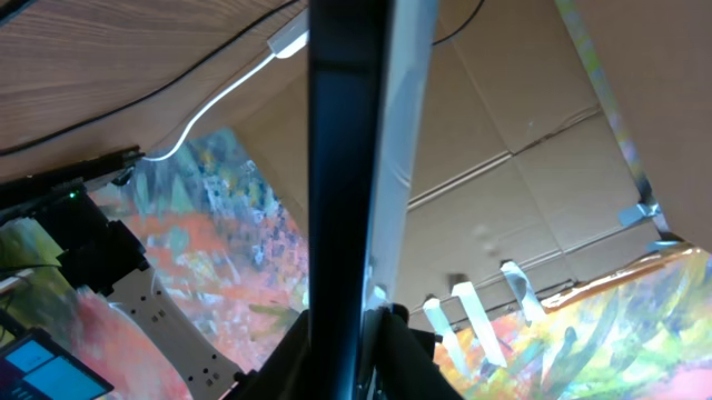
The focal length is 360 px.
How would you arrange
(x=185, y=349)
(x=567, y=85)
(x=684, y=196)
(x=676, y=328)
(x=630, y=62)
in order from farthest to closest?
(x=676, y=328)
(x=567, y=85)
(x=684, y=196)
(x=630, y=62)
(x=185, y=349)

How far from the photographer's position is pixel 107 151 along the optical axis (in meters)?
0.511

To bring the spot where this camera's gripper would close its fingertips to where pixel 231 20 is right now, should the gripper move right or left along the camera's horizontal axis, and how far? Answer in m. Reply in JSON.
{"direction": "left", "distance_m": 0.127}

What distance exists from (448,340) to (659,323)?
557 mm

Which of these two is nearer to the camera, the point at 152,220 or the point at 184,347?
the point at 184,347

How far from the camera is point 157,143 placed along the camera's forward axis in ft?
2.088

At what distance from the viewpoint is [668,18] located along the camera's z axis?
492 millimetres

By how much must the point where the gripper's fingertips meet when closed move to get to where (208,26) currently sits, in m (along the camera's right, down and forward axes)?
(-0.143, -0.203, 0.252)

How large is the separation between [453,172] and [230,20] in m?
0.688

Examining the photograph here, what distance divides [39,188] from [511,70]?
2.897 ft

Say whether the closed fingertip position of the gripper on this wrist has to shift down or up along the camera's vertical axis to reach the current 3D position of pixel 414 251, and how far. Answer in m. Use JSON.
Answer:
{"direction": "down", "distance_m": 0.111}

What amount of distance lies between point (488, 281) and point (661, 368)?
21.13 inches

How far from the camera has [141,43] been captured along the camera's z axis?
0.305 meters

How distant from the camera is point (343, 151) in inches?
2.08

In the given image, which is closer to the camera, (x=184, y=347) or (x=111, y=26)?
(x=111, y=26)

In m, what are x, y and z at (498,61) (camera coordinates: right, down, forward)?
(0.325, -0.320, 0.826)

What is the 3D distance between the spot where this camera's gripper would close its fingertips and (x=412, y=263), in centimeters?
97.3

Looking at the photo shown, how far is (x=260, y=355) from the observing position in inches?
50.34

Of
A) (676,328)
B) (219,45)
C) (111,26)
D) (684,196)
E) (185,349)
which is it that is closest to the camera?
(111,26)

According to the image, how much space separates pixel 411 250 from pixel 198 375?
0.690 metres

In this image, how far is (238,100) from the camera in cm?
72.5

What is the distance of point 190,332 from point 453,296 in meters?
0.792

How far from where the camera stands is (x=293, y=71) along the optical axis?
0.789m

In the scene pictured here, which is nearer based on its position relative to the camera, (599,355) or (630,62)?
(630,62)

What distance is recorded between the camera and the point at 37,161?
398 mm

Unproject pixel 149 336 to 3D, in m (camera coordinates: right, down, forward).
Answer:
(-0.250, 0.163, 0.433)

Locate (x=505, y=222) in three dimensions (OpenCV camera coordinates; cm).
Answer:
(39.2, 5.8, 95.4)
